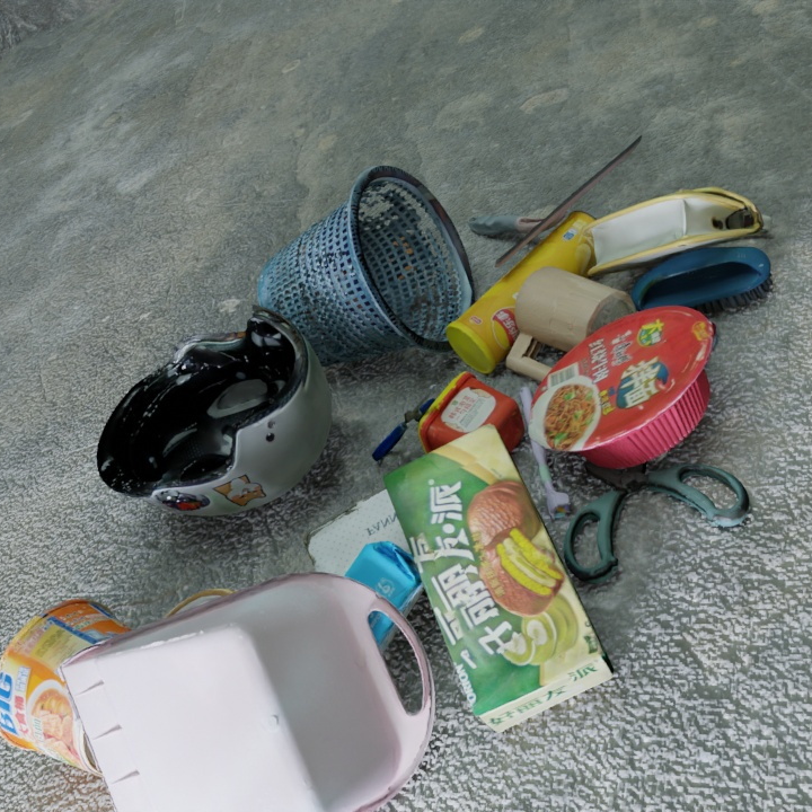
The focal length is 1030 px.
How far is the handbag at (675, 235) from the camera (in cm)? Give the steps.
Edges: (591, 247), (754, 204)
Physical size across the line of sight: about 18.0 cm
Apparent size = sqrt((754 - 591)^2 + (247 - 204)^2) = 169 px
Depth = focal length * physical size / apparent size = 1030 * 18.0 / 169 = 109.7 cm
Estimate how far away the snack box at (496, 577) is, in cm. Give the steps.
Edges: (426, 453), (547, 710)
Physical size across the line of sight: about 24.1 cm
Apparent size = sqrt((547 - 426)^2 + (710 - 453)^2) = 284 px
Depth = focal length * physical size / apparent size = 1030 * 24.1 / 284 = 87.4 cm
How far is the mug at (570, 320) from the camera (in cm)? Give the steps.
Edges: (510, 370), (620, 290)
Physical size across the line of sight: about 14.5 cm
Apparent size = sqrt((620 - 510)^2 + (370 - 290)^2) = 136 px
Depth = focal length * physical size / apparent size = 1030 * 14.5 / 136 = 109.8 cm
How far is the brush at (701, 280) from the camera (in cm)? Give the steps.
Edges: (631, 291), (772, 281)
Physical size across the line of sight: about 14.6 cm
Apparent size = sqrt((772 - 631)^2 + (291 - 281)^2) = 141 px
Depth = focal length * physical size / apparent size = 1030 * 14.6 / 141 = 106.7 cm
